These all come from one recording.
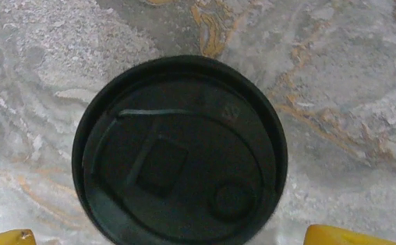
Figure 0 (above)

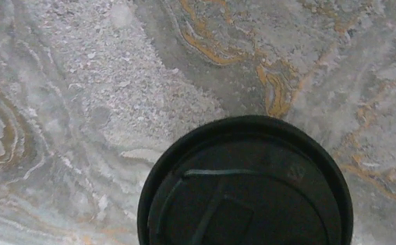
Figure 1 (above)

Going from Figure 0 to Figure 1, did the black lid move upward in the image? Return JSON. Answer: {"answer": "no"}
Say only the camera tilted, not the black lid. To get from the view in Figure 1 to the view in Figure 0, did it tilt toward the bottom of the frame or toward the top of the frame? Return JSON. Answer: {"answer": "toward the bottom of the frame"}
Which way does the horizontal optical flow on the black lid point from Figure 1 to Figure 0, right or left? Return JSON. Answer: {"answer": "left"}
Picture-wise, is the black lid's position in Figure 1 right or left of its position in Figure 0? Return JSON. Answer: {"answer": "right"}
